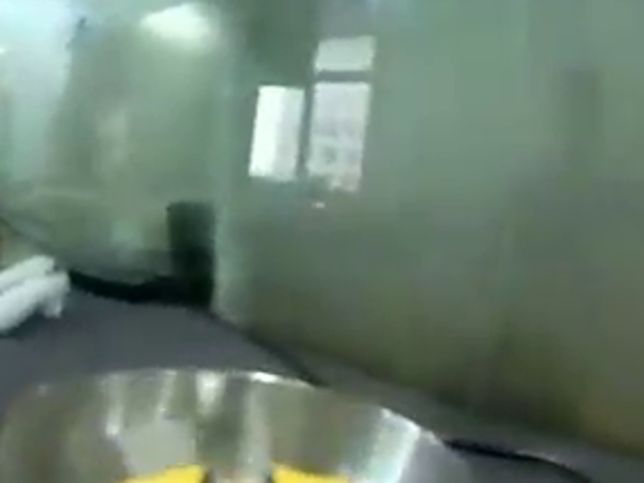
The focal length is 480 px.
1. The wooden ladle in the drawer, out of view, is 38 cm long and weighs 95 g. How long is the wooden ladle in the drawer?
The wooden ladle is 38 cm long.
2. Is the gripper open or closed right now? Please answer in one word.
Open
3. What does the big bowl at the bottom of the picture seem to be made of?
It seems to be made of shiny metal, perhaps stainless steel.
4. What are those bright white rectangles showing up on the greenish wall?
They look like the reflection of a window on the glossy wall.
5. Estimate depth: point 520,328. Measure in m.
About 0.446 meters.
